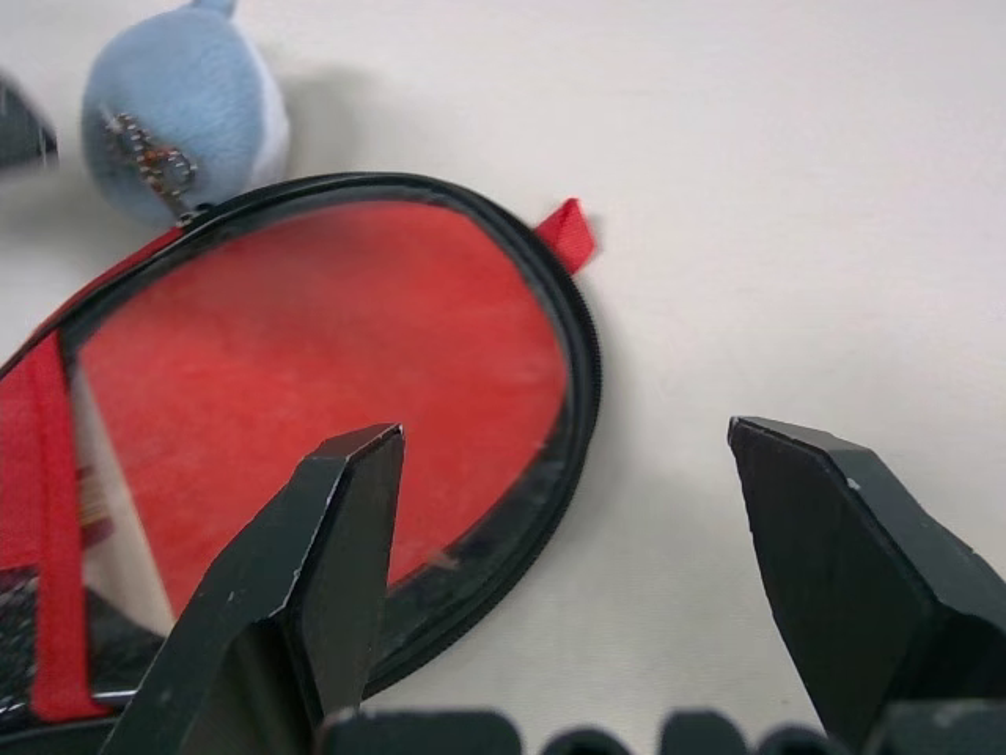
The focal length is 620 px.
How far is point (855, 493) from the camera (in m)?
0.071
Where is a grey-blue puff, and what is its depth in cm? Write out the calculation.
Location: (181, 101)
Opposite edges: (84, 156), (271, 74)
Size in the image = √((271 - 84)² + (156 - 74)²) = 204 px
True size ≈ 7.2 cm
Depth = focal length × true size / size in the image = 620 × 7.2 / 204 = 21.9 cm
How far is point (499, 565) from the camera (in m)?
0.148
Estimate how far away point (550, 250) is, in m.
0.199
